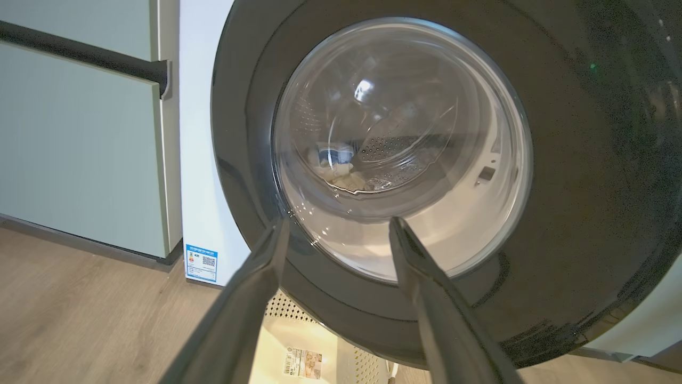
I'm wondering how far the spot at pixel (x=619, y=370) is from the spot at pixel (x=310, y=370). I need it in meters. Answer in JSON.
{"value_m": 1.004}

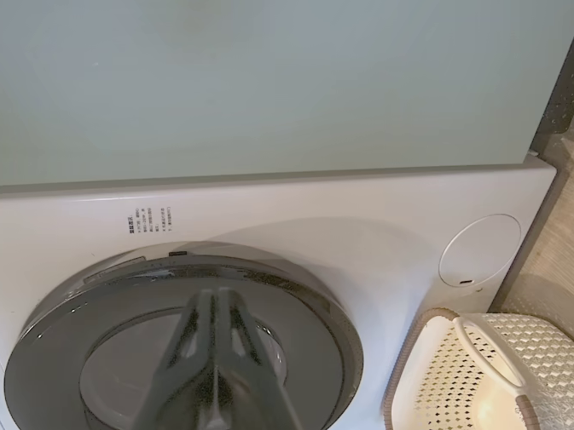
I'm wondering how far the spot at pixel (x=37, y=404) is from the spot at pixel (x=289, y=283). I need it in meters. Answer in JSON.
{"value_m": 0.353}

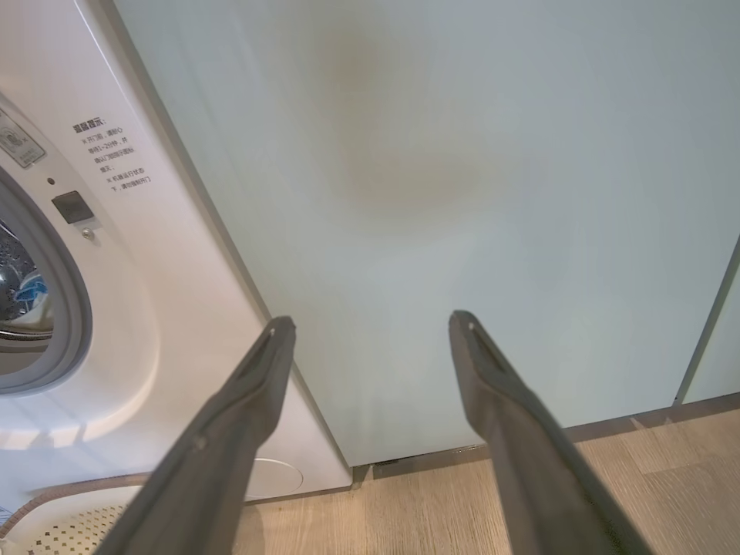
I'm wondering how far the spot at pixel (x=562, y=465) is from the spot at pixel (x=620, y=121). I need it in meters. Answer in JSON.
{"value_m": 0.258}

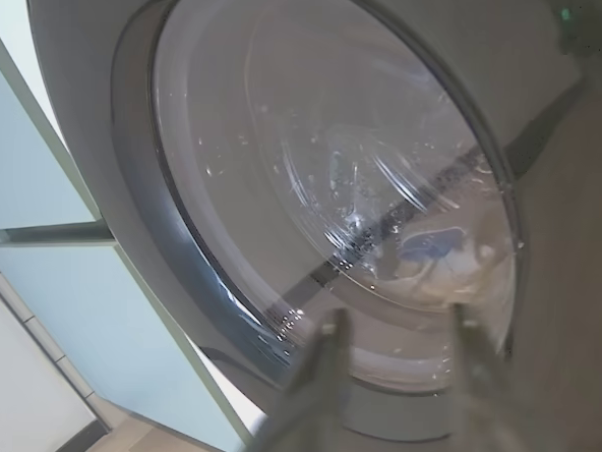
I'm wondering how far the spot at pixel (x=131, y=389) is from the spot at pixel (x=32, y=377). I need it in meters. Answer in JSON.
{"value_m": 0.274}

